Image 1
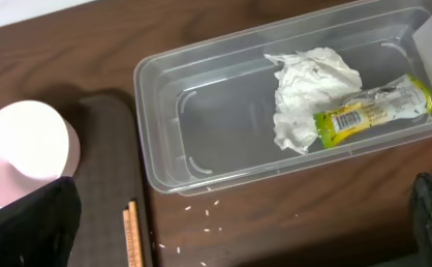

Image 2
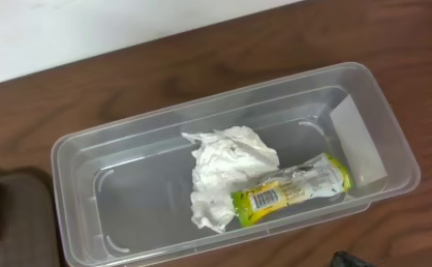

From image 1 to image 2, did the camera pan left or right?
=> right
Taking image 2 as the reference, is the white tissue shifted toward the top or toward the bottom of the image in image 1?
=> toward the top
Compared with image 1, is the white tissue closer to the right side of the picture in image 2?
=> no
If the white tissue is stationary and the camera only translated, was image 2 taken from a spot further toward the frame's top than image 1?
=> yes
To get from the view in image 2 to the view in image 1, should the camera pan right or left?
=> left
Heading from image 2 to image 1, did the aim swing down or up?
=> down
